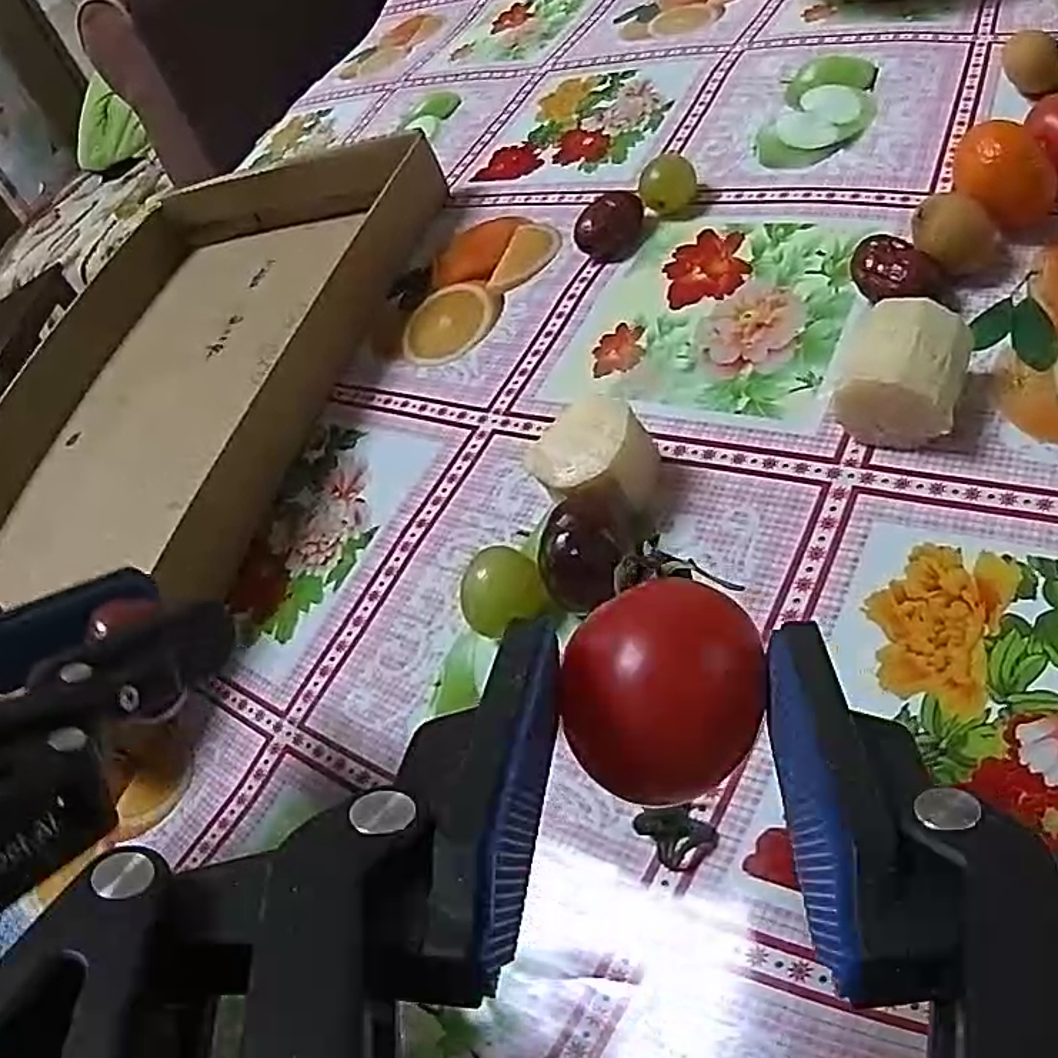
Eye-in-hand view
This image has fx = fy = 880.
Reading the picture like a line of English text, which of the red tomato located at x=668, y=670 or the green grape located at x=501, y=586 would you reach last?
the red tomato
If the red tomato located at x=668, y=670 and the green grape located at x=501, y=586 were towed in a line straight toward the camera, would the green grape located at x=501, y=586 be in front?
no
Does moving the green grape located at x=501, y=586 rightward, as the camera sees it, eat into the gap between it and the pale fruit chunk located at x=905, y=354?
yes
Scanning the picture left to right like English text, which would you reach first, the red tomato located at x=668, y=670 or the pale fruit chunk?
the red tomato
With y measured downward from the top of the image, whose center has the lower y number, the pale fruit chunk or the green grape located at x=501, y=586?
the pale fruit chunk
